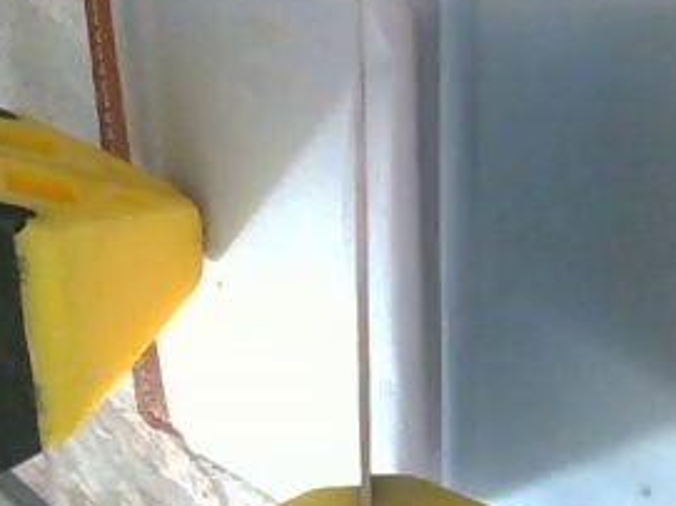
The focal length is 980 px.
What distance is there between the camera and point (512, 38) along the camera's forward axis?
0.116 metres

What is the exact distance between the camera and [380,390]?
0.483 ft

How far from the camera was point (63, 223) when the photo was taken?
5.19 inches

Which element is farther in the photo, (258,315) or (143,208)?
(258,315)

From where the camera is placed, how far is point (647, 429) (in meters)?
0.121

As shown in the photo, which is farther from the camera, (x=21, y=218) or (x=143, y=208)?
(x=143, y=208)

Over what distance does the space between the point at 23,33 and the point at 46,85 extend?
12 mm

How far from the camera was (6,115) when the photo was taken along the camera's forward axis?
16.3cm

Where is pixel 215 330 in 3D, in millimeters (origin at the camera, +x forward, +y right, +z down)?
(179, -22, 14)

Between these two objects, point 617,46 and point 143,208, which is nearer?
point 617,46

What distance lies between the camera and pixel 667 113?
105 millimetres

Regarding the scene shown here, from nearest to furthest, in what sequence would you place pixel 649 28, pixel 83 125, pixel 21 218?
pixel 649 28
pixel 21 218
pixel 83 125

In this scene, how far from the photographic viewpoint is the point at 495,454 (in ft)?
0.463

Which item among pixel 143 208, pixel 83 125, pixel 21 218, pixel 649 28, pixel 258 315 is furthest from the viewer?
pixel 83 125

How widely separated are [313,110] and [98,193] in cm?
3.5

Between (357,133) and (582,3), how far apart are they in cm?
4.0

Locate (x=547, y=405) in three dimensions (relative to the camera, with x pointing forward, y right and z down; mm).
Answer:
(131, 28, 20)

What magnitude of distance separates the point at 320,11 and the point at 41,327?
5.8cm

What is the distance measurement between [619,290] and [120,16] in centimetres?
10.1

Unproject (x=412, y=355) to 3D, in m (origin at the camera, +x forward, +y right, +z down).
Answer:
(0.141, 0.011, 0.014)

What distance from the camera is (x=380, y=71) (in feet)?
0.419

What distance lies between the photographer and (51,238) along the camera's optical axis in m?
0.129

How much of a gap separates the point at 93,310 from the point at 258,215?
3.2 centimetres
